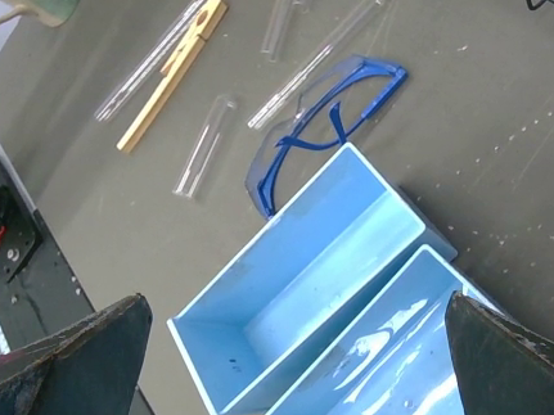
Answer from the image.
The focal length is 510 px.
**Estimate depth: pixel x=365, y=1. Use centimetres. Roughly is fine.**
41

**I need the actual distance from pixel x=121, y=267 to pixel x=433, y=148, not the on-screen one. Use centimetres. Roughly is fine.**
31

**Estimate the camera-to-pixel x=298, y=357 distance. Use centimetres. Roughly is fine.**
29

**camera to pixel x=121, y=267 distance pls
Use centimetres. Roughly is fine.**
49

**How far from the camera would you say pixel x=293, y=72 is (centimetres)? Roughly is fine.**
43

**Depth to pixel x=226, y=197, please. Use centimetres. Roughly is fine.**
44

